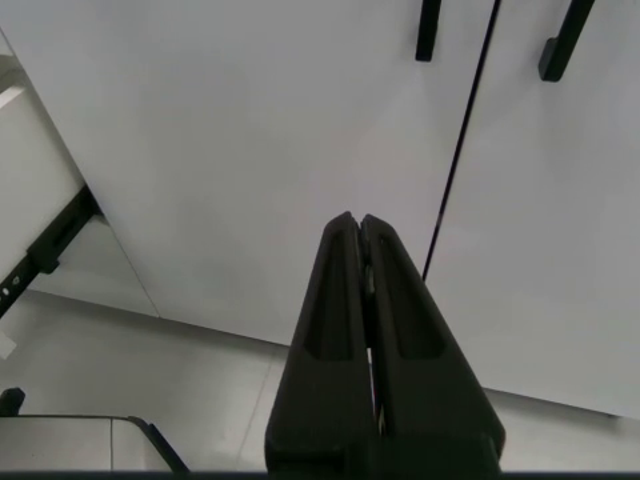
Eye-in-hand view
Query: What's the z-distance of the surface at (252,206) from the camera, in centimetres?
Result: approx. 44.2 centimetres
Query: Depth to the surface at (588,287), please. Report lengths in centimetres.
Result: approx. 40.3 centimetres
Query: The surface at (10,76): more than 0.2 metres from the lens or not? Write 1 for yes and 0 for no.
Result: 1
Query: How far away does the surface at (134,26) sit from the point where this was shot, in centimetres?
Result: approx. 33.1 centimetres
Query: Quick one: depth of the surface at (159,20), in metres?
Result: approx. 0.322 metres
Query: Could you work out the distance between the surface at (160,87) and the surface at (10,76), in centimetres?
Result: approx. 19.0 centimetres
